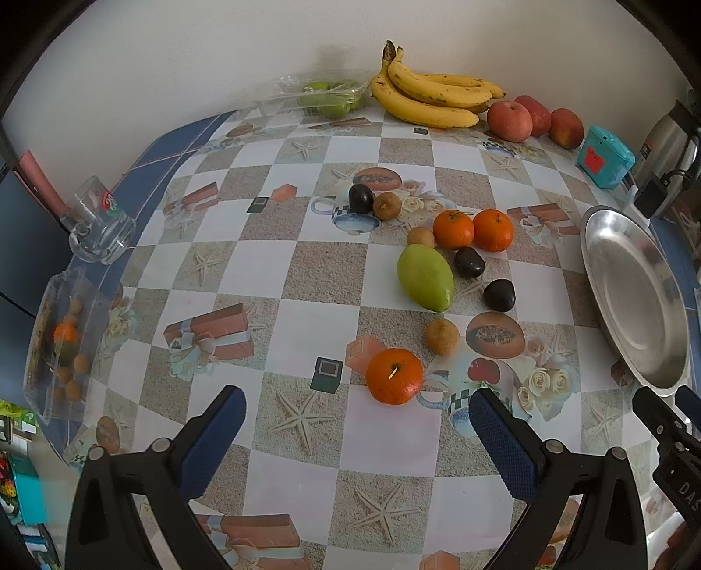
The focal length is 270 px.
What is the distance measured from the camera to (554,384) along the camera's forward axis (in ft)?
0.551

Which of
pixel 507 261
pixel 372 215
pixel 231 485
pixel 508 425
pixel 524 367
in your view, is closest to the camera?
pixel 508 425

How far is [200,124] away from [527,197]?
639mm

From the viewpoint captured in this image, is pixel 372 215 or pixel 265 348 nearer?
pixel 265 348

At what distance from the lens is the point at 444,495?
14.6cm

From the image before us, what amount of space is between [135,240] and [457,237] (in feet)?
1.315

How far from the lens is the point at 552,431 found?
0.154 m

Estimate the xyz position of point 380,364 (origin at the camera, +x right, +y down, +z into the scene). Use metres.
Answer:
(0.016, 0.034, 0.164)

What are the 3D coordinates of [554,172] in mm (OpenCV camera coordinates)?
(285, -195, 271)

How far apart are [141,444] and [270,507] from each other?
0.142 metres

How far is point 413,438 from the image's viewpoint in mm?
165

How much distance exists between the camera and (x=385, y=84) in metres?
0.297

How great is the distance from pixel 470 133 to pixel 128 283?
51.1 cm

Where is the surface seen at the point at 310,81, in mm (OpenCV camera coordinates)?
(-82, -418, 359)

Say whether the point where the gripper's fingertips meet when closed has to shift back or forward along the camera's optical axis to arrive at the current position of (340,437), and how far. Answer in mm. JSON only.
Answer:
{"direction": "forward", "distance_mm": 40}

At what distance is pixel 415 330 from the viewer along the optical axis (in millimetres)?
199

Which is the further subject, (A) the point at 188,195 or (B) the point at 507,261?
(A) the point at 188,195

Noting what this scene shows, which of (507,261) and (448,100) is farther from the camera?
(448,100)

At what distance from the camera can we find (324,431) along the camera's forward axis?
0.173m

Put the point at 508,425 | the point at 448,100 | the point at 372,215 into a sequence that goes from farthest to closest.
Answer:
the point at 448,100 → the point at 372,215 → the point at 508,425

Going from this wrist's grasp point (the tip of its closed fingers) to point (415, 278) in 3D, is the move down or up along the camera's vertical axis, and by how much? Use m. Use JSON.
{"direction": "up", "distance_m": 0.056}

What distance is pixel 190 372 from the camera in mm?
196

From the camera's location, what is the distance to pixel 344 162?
0.288 m

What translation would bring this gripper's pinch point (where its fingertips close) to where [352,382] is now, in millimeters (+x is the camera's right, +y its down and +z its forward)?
(-2, 17, 55)

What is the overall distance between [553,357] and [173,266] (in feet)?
1.256

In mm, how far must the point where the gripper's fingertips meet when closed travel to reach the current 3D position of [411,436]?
74

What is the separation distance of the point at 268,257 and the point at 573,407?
304 mm
